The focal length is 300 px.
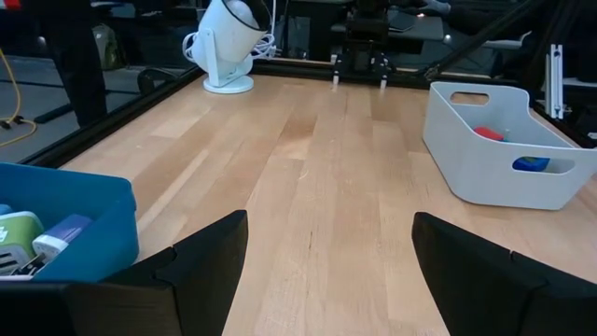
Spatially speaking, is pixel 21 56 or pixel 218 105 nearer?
pixel 218 105

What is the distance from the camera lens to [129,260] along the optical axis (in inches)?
9.67

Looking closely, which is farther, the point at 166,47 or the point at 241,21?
the point at 166,47

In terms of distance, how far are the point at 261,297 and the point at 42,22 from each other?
2129 mm

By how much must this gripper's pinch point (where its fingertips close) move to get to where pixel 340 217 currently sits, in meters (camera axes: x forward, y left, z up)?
(0.205, -0.031, -0.030)

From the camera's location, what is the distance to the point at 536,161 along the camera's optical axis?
0.330 m

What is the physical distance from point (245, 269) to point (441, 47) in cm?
96.8

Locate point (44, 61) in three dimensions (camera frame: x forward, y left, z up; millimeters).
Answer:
(3644, 3134, 1341)

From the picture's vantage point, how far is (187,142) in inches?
17.04

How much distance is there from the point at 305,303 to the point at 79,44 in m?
2.126

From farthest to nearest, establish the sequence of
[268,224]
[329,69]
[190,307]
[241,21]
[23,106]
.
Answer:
[23,106] > [329,69] > [241,21] > [268,224] > [190,307]

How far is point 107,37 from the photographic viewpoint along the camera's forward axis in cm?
347.2

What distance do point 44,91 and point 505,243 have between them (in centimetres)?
387.6

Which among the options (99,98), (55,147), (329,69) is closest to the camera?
(55,147)

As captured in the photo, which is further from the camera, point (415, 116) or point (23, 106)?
point (23, 106)

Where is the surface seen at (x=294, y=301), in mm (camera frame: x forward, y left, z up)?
(233, 5, -100)

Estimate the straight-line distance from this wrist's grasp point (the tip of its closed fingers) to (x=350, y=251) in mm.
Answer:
180

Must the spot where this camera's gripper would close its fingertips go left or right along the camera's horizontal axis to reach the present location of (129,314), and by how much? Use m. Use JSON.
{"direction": "left", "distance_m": 0.037}

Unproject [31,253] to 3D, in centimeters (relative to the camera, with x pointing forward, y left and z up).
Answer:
(23.2, 20.9, -6.4)

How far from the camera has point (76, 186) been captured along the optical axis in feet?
0.818

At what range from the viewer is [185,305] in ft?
0.208

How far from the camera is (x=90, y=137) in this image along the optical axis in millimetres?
411

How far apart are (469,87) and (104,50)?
13.738 ft

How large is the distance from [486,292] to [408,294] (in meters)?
0.193

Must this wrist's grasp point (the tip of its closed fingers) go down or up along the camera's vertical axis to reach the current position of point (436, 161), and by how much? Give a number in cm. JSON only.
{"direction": "up", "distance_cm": 3.2}

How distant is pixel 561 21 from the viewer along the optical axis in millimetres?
579

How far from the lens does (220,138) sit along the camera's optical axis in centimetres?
44.6
